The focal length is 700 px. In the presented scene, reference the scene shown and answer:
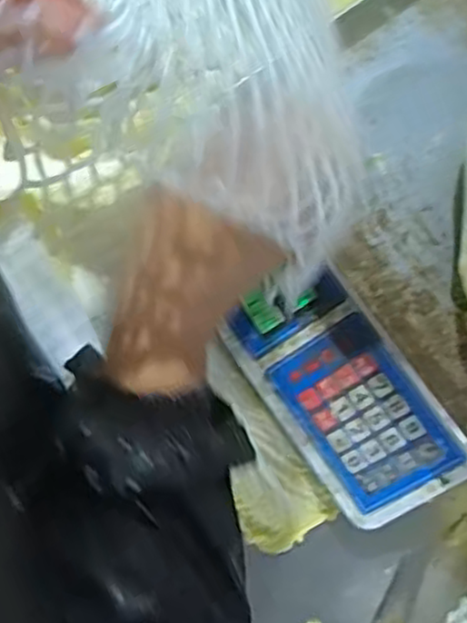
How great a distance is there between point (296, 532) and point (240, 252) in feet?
1.16

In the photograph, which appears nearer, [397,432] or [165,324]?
[165,324]

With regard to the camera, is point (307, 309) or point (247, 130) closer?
point (247, 130)

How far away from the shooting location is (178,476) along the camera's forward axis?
0.30 meters

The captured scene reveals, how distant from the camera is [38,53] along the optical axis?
195 millimetres

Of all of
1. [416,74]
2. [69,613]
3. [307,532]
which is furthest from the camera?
[307,532]

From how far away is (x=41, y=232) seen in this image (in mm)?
528

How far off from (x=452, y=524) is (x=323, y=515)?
0.342 ft

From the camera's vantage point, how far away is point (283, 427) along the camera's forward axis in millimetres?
570

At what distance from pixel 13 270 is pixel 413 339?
305 millimetres

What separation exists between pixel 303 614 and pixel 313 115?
44.8 centimetres

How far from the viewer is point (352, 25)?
0.52 metres

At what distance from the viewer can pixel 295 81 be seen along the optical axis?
0.914 ft

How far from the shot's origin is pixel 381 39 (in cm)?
52.2

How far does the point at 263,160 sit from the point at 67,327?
0.33 meters

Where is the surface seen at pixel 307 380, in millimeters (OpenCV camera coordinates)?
(55, 49, 554)

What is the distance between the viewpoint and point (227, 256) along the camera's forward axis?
0.30 metres

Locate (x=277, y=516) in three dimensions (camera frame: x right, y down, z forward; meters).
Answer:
(0.032, 0.155, 0.588)

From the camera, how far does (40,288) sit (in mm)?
543

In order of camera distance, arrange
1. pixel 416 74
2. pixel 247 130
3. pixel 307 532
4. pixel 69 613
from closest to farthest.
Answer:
pixel 247 130, pixel 69 613, pixel 416 74, pixel 307 532

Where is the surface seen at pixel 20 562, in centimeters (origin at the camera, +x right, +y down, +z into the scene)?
(-7.7, 8.7, 26.2)

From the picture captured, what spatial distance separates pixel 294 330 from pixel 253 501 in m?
0.14
